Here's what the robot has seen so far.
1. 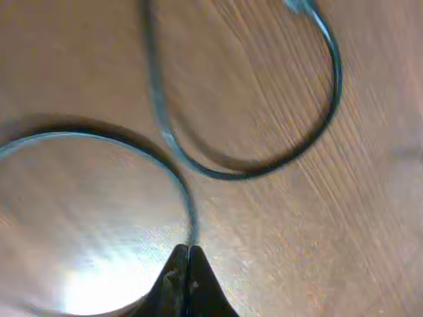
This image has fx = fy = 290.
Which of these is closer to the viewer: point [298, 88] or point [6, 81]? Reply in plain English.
Checking point [298, 88] against point [6, 81], the one with less depth is point [6, 81].
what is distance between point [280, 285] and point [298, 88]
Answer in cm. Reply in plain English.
The vector from point [280, 285] to point [298, 88] has a length of 17 centimeters.
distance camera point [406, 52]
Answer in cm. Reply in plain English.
The distance between the lens and point [406, 52] is 22 centimeters.
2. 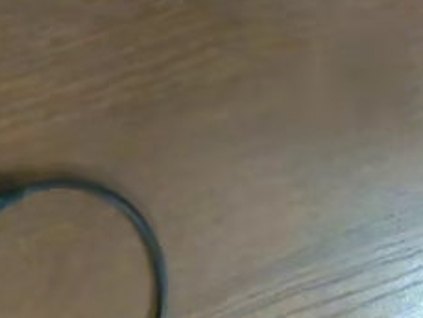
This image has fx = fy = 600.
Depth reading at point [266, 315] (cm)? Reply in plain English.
The photo places point [266, 315] at a depth of 36 centimeters.
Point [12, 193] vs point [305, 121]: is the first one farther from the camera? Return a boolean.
False
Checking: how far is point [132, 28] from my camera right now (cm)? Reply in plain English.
Seen from the camera, point [132, 28] lies at a depth of 35 centimeters.
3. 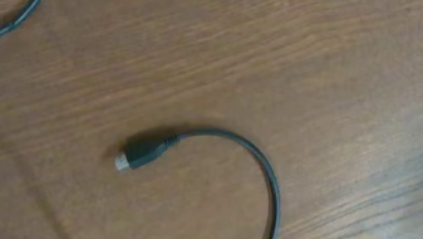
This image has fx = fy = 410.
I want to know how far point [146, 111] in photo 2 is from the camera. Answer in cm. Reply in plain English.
The distance from the camera to point [146, 111] in photo 2 is 35 centimeters.
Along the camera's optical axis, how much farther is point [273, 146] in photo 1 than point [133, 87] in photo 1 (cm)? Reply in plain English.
The front-to-back separation from point [133, 87] in photo 1 back to point [273, 146] in photo 1 is 4 centimeters.
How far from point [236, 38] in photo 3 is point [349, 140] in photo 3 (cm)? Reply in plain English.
Measured point to point, point [349, 140] in photo 3 and point [236, 38] in photo 3 are 13 centimeters apart.
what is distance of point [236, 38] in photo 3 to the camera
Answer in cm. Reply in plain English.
Relative to the camera, point [236, 38] in photo 3 sits at a depth of 35 centimeters.
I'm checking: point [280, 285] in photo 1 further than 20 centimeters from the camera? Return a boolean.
True
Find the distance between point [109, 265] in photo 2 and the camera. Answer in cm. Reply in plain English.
The depth of point [109, 265] in photo 2 is 34 centimeters.
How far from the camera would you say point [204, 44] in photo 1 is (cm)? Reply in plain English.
Point [204, 44] in photo 1 is at a depth of 17 centimeters.
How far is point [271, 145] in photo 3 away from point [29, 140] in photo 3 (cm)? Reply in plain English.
Between point [271, 145] in photo 3 and point [29, 140] in photo 3, the distance is 19 centimeters.
